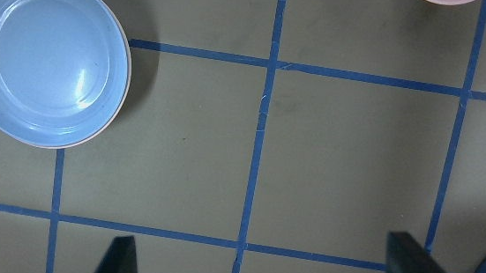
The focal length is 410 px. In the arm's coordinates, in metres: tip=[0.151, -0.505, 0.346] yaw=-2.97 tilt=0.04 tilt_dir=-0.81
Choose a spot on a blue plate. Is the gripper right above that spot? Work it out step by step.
Blue plate: at (43, 47)
Going straight down, the gripper lands at: (246, 121)
Error right in the image ~ -0.243 m
Error up in the image ~ 0.097 m
Image right, in the arm's axes = (cos(yaw), sin(yaw)) = (cos(-2.97), sin(-2.97)) = (-0.985, -0.171)
Image up, in the arm's axes = (-sin(yaw), cos(yaw)) = (0.171, -0.985)
Move = error right * image right + error up * image up = -0.243 * (-0.985, -0.171) + 0.097 * (0.171, -0.985) = (0.256, -0.054) m
Target = tip + move = (0.151, -0.505) + (0.256, -0.054) = (0.407, -0.559) m
Distance to move = sqrt(0.256**2 + (-0.054)**2) = 0.262 m
Lined up (within 0.02 m)? 0.262 >= 0.02, so no
